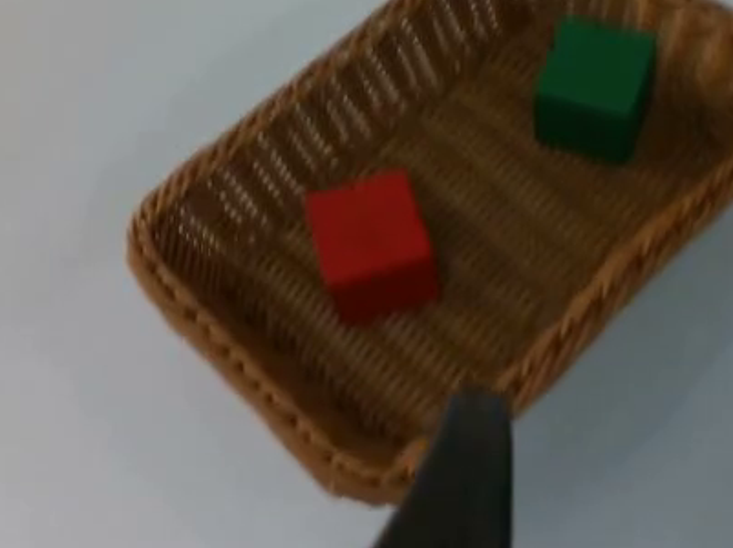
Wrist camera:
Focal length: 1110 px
How wide does the green cube near (594, 84) measure? A rough figure will do. It's about 5 centimeters across.
Could you tell me the width of the red cube near (375, 254)? A rough figure will do. Maybe 5 centimeters.
Looking at this photo, what's the depth of the basket near (551, 240)? A rough figure will do. Around 54 centimeters.
Can you measure the red cube near (375, 254) to the green cube near (594, 84)? A rough figure will do. Just about 13 centimeters.
